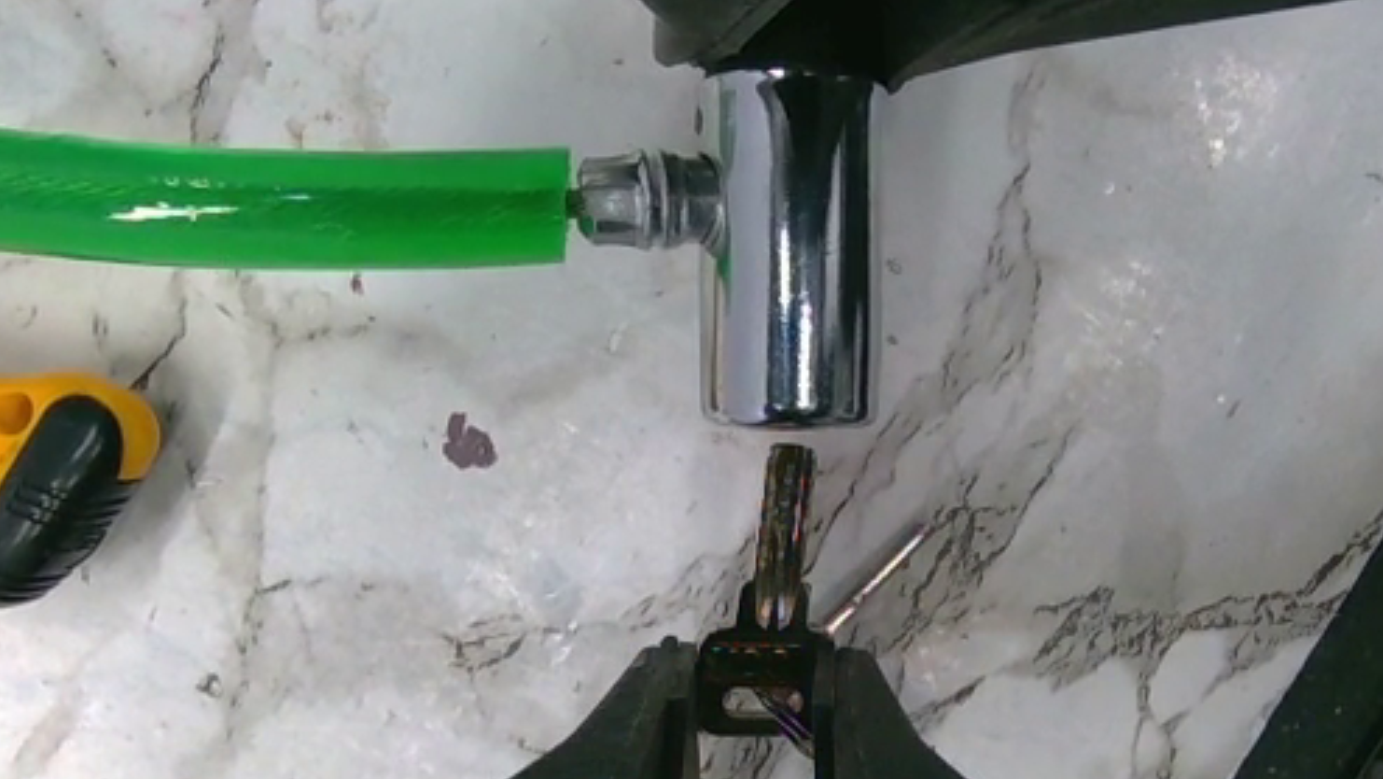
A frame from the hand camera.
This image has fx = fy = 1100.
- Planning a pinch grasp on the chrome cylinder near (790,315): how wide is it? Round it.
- roughly 2 cm
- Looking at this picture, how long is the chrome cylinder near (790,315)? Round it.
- roughly 4 cm
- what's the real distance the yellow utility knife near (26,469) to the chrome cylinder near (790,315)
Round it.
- roughly 11 cm
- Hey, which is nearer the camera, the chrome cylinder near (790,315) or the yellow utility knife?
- the chrome cylinder
